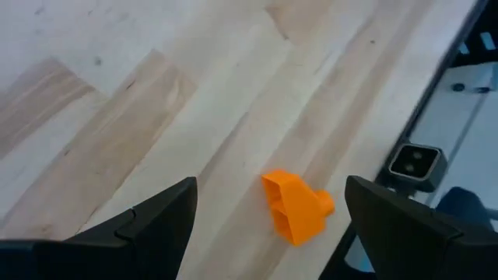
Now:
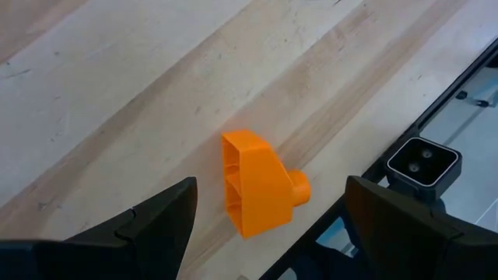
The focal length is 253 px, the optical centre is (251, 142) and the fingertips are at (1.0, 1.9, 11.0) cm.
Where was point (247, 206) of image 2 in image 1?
[293, 223]
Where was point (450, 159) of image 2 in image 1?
[434, 156]
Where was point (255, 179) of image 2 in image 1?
[294, 202]
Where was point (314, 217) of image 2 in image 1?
[345, 225]
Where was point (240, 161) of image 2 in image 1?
[281, 191]
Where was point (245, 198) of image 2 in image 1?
[290, 218]
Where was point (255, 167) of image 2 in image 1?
[291, 193]
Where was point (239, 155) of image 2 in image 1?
[279, 188]
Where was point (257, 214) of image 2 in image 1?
[300, 226]
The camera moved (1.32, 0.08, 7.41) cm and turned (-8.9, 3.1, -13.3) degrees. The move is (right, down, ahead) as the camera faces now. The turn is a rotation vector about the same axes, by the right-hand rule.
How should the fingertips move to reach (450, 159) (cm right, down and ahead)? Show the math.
In image 1: (434, 156)
Lens distortion: small
Corrected for the turn = (434, 156) rotated by (8.9, -3.1, 13.3) degrees = (409, 156)
Disparity in x = 409 - 450 = -41 px
Pixels from centre = 409 - 251 = 158 px
Depth = (focal length * move right - pixels from centre * move ahead) / disparity = (253 * 1.32 - 158 * 7.41) / (-41) = (333.96 - 1170.78) / (-41) = -836.82 / (-41) = 20.4 cm
Right of the camera ~ 16.3 cm
Down from the camera ~ 1.4 cm
Offset = (right, down, depth) - fingertips = (16.3, 1.4, 20.4) - (1.0, 1.9, 11.0) = (15.3, -0.5, 9.4) cm
If I closed now, would that point be between the fingertips? no
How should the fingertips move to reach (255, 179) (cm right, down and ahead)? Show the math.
In image 1: (294, 202)
Lens distortion: small
Corrected for the turn = (294, 202) rotated by (8.9, -3.1, 13.3) degrees = (269, 168)
Disparity in x = 269 - 255 = 14 px
Pixels from centre = 269 - 251 = 18 px
Depth = (focal length * move right - pixels from centre * move ahead) / disparity = (253 * 1.32 - 18 * 7.41) / 14 = (333.96 - 133.38) / 14 = 200.58 / 14 = 14.3 cm
Right of the camera = (x - centre x) * depth / focal length = (255 - 251) * 14.3 / 253 = 0.2 cm
Down from the camera = (y - centre y) * depth / focal length = (179 - 142) * 14.3 / 253 = 2.1 cm
Offset = (right, down, depth) - fingertips = (0.2, 2.1, 14.3) - (1.0, 1.9, 11.0) = (-0.8, 0.2, 3.3) cm
If I closed now, would that point be between the fingertips? no
